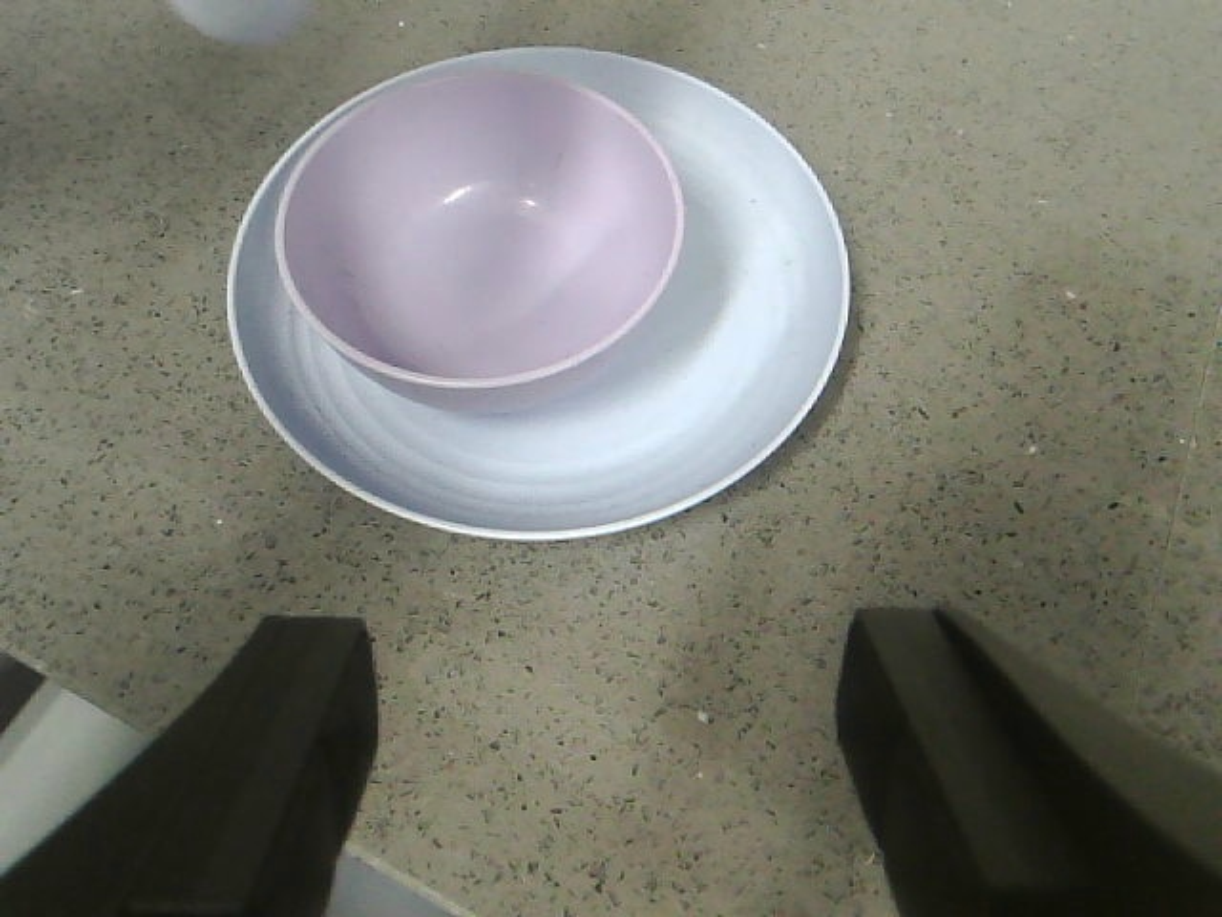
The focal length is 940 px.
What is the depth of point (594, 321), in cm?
35.7
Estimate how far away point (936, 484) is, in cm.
33.6
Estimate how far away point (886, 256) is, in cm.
38.7
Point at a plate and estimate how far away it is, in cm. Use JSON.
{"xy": [694, 400], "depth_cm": 34.5}
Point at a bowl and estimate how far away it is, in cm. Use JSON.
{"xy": [482, 224], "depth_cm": 37.5}
